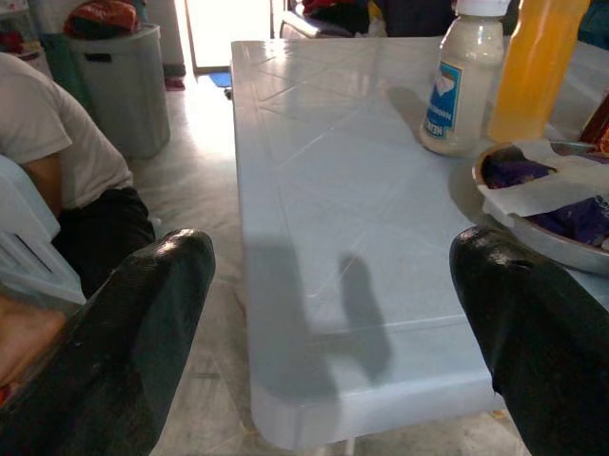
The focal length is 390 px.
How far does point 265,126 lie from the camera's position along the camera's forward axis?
0.42 meters

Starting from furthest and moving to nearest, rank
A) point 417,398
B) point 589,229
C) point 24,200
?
point 24,200
point 589,229
point 417,398

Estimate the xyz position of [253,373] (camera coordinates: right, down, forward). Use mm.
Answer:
(-26, 71, 187)

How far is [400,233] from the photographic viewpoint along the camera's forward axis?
0.27 m

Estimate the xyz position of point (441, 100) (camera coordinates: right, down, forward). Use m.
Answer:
(0.124, -0.120, 0.359)

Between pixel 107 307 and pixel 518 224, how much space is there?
10.01 inches

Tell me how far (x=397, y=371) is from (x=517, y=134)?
31.0cm

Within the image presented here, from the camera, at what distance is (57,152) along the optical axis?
2.353ft

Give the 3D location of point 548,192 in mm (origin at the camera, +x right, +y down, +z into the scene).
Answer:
(163, -24, 260)

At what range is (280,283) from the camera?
230mm

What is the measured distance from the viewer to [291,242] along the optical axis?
260mm

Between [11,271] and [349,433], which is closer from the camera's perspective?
[349,433]

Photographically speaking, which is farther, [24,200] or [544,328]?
[24,200]

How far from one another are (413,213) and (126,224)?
72.5 centimetres

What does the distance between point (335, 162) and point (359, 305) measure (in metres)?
0.17

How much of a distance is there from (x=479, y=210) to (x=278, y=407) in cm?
21.4

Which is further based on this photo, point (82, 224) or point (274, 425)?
point (82, 224)

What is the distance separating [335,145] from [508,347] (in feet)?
1.08

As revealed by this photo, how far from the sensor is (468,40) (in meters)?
0.32

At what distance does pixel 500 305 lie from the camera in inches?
3.04

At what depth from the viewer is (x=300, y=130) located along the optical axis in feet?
1.36

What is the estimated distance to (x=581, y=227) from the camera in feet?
0.79

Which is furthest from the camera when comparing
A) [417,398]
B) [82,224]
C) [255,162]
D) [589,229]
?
[82,224]
